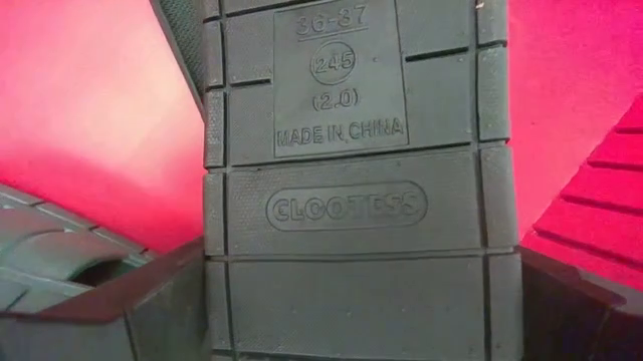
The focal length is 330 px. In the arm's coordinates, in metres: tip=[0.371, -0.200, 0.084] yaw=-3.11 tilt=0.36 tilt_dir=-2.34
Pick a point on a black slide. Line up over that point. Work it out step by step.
Black slide: pixel (351, 150)
Where the gripper would land: (350, 237)
Error right in the image ≈ -0.009 m
Error up in the image ≈ 0.029 m
Image right, in the arm's axes = (cos(yaw), sin(yaw)) = (cos(-3.11), sin(-3.11)) = (-1.000, -0.032)
Image up, in the arm's axes = (-sin(yaw), cos(yaw)) = (0.032, -1.000)
Move = error right × image right + error up × image up = -0.009 × (-1.000, -0.032) + 0.029 × (0.032, -1.000) = (0.010, -0.029) m
Target = tip + move = (0.371, -0.200) + (0.010, -0.029) = (0.381, -0.229) m
Length of the move = √(0.010² + (-0.029)²) = 0.031 m
Lined up already (within 0.02 m)? 0.031 ≥ 0.02, so no
